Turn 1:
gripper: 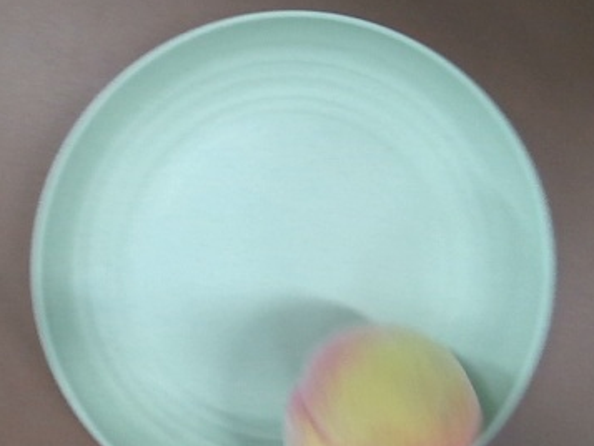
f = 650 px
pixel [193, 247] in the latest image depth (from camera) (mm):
300
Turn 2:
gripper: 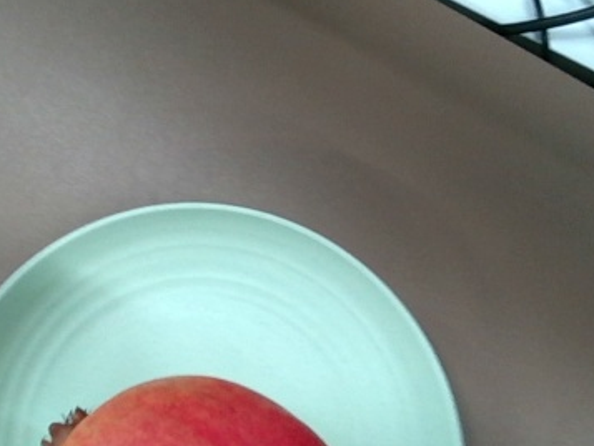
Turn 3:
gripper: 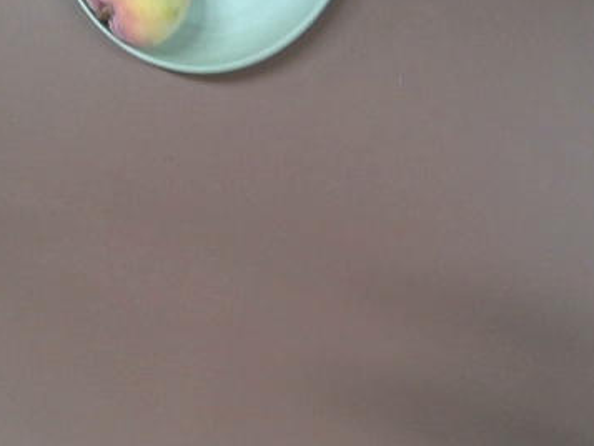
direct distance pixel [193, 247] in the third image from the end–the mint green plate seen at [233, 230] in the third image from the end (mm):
20
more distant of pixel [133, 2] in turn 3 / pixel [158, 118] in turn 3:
pixel [158, 118] in turn 3
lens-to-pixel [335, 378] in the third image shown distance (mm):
559
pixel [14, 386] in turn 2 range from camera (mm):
280
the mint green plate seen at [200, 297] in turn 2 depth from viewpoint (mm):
292
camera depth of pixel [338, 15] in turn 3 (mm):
504
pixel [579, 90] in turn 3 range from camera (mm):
506
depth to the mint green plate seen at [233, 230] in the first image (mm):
301
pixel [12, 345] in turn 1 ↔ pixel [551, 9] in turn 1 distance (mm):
302
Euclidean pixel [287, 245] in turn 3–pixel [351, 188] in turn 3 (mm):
71
